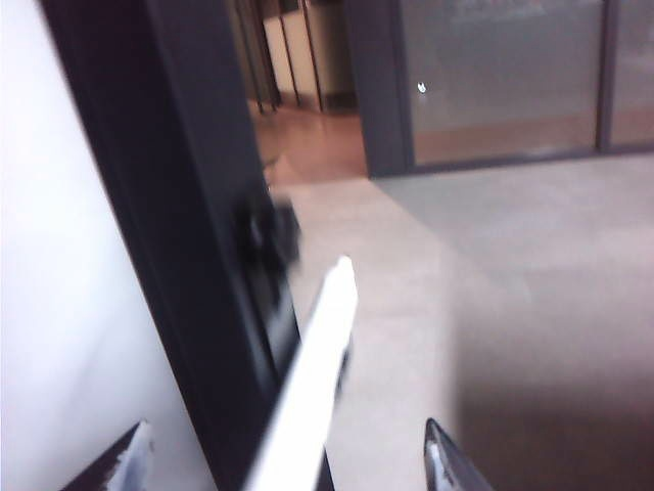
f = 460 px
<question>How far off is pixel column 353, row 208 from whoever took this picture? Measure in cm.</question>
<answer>249.7cm</answer>
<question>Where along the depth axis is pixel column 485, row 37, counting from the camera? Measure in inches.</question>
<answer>92.2in</answer>
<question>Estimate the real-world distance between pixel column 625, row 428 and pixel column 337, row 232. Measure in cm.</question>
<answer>140.9cm</answer>
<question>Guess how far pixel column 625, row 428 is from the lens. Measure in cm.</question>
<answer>111.3cm</answer>
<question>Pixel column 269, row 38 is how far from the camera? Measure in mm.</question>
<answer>3330mm</answer>
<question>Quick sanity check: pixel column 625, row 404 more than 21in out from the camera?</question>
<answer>Yes</answer>
